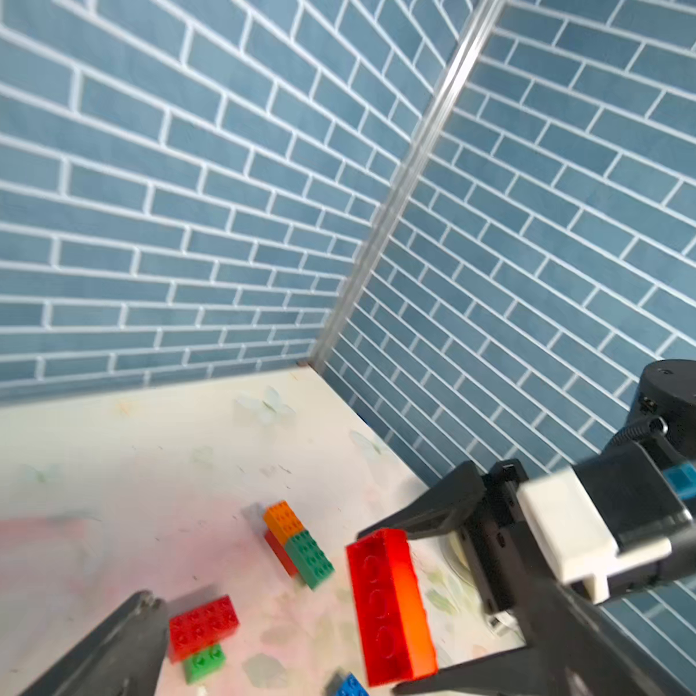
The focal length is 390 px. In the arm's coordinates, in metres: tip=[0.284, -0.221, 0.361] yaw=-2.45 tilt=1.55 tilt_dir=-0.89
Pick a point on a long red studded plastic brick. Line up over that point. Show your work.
Long red studded plastic brick: at (398, 601)
Going straight down, the gripper lands: below the image
Offset right in the image ~ 0.060 m
Offset up in the image ~ 0.053 m
Image right, in the arm's axes = (cos(yaw), sin(yaw)) = (cos(-2.45), sin(-2.45)) = (-0.770, -0.638)
Image up, in the arm's axes = (-sin(yaw), cos(yaw)) = (0.638, -0.770)
Move = offset right * image right + offset up * image up = 0.060 * (-0.770, -0.638) + 0.053 * (0.638, -0.770) = (-0.012, -0.079) m
Goal = tip + move = (0.284, -0.221) + (-0.012, -0.079) = (0.272, -0.300) m
Length of the move = sqrt((-0.012)**2 + (-0.079)**2) = 0.080 m
Lined up before moving (within 0.02 m)? 0.080 >= 0.02, so no
